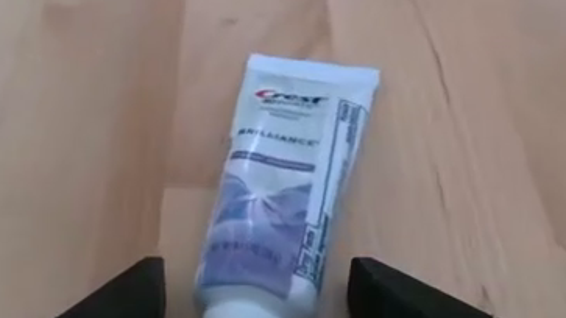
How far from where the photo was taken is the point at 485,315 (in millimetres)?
79

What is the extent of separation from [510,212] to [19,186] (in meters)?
0.12

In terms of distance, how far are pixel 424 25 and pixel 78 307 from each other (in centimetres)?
12.4

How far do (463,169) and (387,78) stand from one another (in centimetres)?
3.2

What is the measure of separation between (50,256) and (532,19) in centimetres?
14.7

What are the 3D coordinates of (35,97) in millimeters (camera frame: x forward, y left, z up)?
(130, 67, 17)

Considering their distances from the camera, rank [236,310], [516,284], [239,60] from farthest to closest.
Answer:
[239,60] > [516,284] > [236,310]

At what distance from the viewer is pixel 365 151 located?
12.9 centimetres

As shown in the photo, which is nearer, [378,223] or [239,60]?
[378,223]

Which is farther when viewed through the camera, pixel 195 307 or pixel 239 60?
pixel 239 60

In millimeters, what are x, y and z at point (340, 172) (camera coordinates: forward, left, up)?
(105, -11, -3)

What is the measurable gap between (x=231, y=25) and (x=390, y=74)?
0.05 m

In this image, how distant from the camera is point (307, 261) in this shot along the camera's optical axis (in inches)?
3.62

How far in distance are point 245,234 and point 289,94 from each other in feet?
0.12

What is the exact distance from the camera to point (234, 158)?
0.339 feet

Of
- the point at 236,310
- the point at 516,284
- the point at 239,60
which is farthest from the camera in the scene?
the point at 239,60

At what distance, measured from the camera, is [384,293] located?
0.09 meters

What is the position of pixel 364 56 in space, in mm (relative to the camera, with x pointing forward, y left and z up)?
(146, -22, 28)

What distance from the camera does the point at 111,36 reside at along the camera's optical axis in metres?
0.14

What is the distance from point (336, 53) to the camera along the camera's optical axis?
5.75 inches

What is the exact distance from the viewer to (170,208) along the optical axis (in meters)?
0.12

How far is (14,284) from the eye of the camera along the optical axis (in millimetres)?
102

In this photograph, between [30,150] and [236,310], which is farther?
[30,150]
